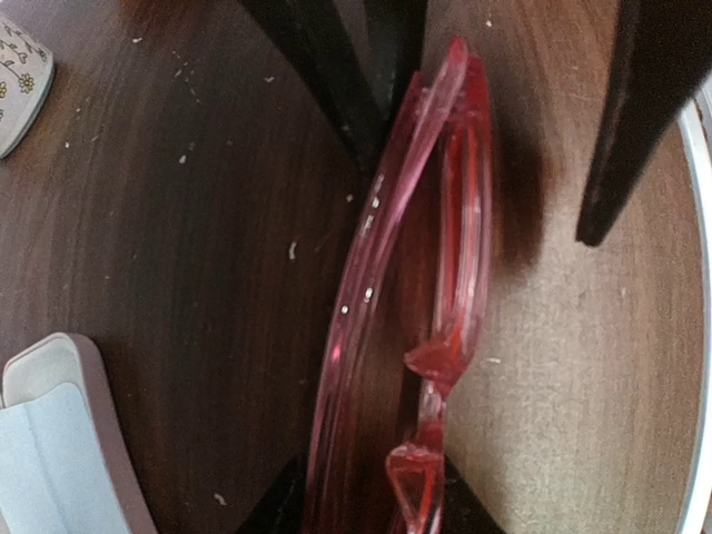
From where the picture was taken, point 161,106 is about 13cm away.
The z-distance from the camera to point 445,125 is 11cm.
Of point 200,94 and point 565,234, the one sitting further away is point 200,94.
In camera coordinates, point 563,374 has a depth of 9cm.
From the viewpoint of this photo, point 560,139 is 10cm away.
